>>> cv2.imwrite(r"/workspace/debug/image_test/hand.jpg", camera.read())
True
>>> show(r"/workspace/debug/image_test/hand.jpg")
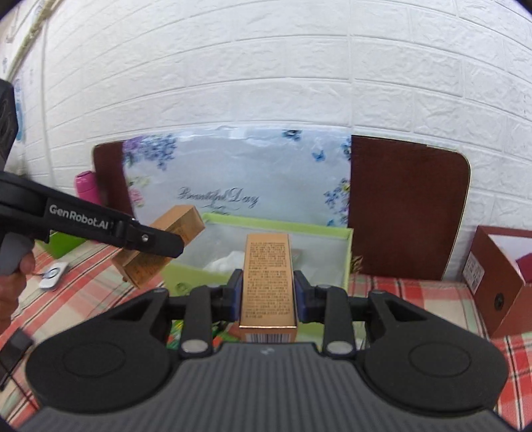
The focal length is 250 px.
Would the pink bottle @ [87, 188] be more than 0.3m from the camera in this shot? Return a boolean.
True
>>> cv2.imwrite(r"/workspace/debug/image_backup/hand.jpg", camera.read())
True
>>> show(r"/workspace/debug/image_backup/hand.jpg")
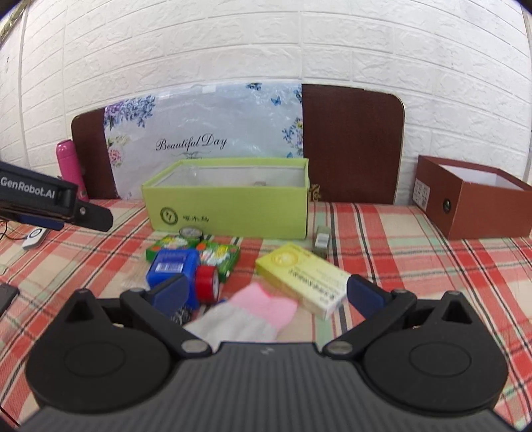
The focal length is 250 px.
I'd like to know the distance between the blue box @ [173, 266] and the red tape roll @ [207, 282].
0.041m
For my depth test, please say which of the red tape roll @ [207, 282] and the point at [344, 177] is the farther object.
The farther one is the point at [344, 177].
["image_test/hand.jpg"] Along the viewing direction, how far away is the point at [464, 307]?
0.293m, roughly.
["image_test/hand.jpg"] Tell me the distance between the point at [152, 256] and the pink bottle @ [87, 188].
That's roughly 0.510m.
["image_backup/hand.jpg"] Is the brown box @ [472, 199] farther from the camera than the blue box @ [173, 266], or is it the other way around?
The brown box lies farther out.
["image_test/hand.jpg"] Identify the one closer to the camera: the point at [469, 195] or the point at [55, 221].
The point at [55, 221] is the nearer one.
